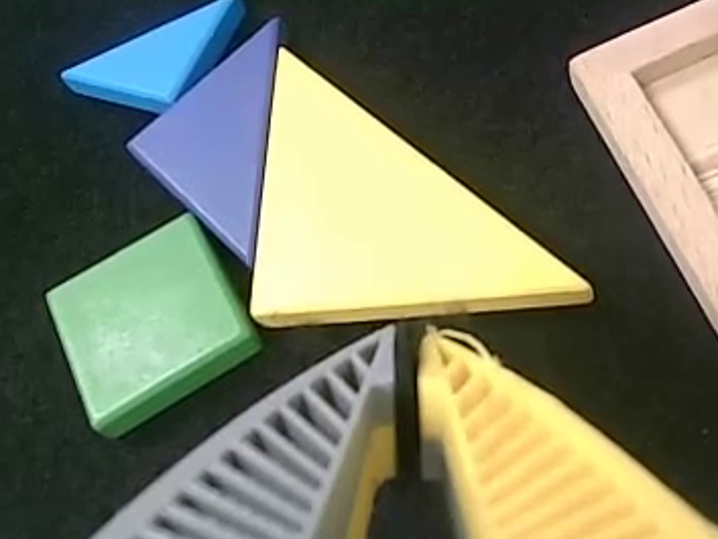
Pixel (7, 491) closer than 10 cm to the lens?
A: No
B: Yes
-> A: No
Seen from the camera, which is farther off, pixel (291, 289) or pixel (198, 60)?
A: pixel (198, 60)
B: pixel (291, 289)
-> A: pixel (198, 60)
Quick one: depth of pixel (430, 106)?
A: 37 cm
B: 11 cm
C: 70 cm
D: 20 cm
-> D: 20 cm
